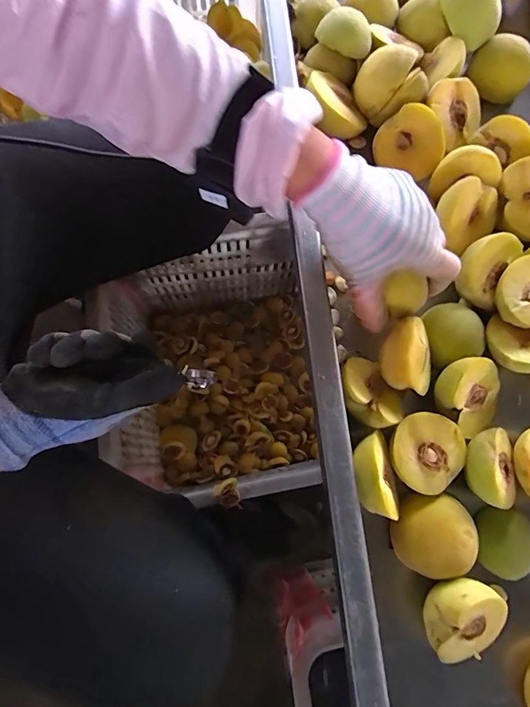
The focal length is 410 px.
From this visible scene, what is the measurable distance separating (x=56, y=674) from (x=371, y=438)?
0.269 meters

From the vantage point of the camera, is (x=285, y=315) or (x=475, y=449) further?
(x=285, y=315)

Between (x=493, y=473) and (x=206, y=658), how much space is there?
0.248 meters

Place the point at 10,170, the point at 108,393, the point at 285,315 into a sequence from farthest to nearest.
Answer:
the point at 285,315 > the point at 10,170 > the point at 108,393

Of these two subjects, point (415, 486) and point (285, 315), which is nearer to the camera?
point (415, 486)

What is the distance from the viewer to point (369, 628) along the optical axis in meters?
0.277

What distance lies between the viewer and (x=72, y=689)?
27.0cm

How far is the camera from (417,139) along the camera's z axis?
0.395 m

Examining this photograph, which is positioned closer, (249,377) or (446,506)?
(446,506)

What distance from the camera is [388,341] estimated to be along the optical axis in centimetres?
33.0

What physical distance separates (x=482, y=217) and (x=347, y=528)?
306 millimetres

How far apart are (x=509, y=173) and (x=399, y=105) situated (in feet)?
0.405

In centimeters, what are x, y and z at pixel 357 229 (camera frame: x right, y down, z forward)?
(6.6, -8.9, 29.0)

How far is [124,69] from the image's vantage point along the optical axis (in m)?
0.244

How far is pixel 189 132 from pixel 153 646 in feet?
1.141

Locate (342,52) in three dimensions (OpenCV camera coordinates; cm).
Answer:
(7.7, -29.7, 40.3)

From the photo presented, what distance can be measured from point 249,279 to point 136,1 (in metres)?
0.480

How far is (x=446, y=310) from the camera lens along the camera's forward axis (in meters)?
0.370

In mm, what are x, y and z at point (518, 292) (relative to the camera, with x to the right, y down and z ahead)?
(219, -52, 349)

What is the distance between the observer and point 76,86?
24.6cm

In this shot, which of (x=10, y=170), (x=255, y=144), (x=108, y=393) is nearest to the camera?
(x=255, y=144)

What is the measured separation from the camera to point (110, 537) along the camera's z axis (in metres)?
0.311

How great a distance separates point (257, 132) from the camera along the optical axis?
0.254 meters
